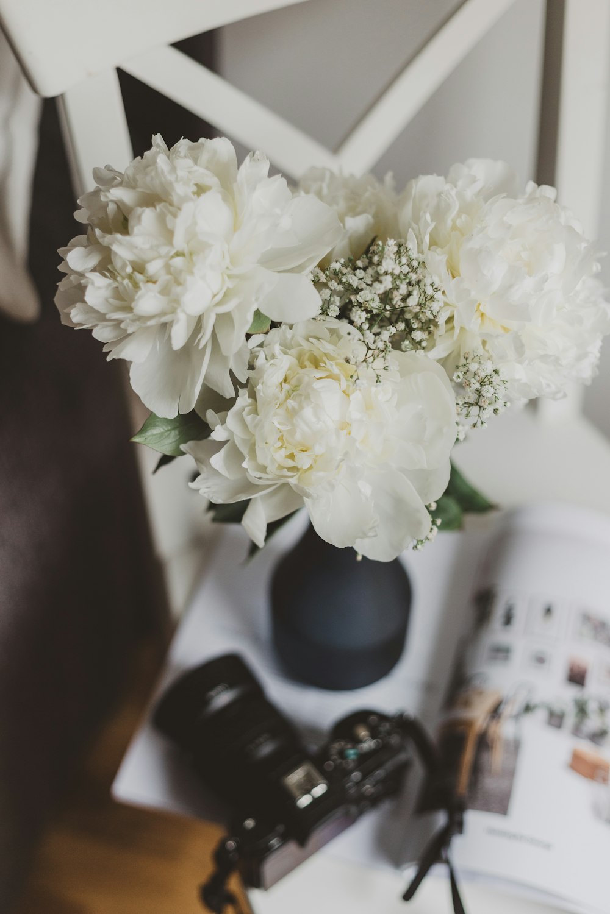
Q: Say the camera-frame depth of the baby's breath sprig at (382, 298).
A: 0.558 m.
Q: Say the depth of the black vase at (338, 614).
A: 0.736 m.
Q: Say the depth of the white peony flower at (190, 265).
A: 0.505 m.
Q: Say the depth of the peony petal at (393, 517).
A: 0.559 m.
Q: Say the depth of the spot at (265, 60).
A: 0.901 m.
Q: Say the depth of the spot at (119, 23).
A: 0.643 m.
